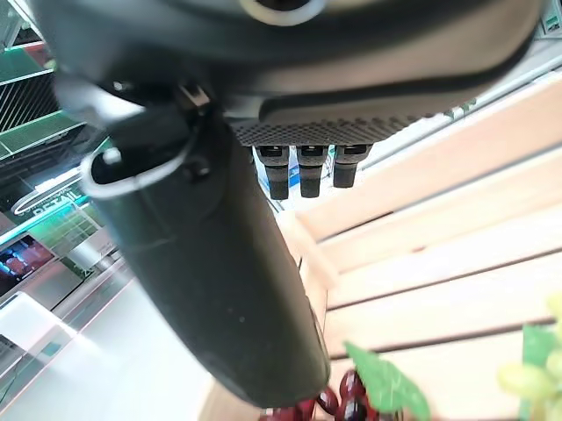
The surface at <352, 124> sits 2.6 inches from the camera.
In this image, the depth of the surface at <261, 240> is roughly 2.7 inches.
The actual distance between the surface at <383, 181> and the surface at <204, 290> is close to 11.9 inches.
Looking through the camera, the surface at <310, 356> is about 3.6 inches away.
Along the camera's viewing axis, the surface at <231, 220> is 2.4 inches out.
